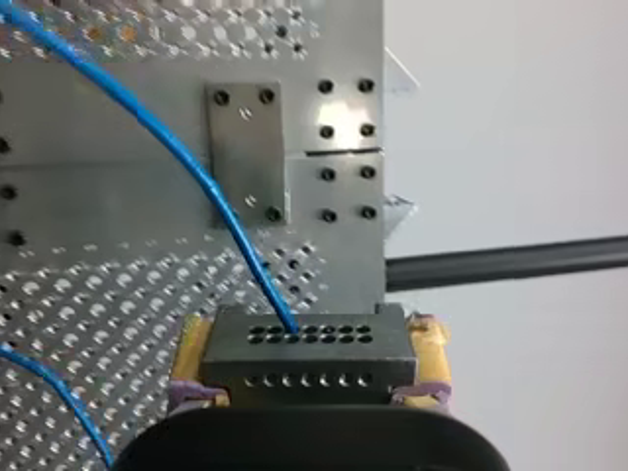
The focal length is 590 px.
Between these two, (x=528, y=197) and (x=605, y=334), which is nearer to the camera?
(x=528, y=197)

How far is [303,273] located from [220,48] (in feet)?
0.55

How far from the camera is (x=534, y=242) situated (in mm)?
521

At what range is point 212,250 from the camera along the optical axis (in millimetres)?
418

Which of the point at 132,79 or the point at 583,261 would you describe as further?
the point at 583,261

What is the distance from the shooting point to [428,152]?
46.8cm

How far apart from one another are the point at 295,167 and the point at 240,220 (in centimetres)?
5.4

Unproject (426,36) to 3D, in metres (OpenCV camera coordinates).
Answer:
(0.082, -0.144, 0.435)

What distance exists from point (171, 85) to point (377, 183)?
159 millimetres

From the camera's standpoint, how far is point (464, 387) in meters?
0.53

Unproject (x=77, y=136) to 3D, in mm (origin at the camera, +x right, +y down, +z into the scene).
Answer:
(-152, -64, 380)

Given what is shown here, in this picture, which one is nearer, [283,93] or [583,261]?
[283,93]

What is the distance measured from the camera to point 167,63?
0.38 meters

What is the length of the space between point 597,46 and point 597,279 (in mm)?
200

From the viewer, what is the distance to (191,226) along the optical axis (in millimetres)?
410

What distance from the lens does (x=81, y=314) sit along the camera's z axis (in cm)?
40.6

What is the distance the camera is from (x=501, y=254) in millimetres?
512

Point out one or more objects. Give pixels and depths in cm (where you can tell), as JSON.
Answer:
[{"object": "metal plate", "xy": [244, 148], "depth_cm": 40.3}, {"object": "dark multi-hole connector", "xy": [309, 352]}]
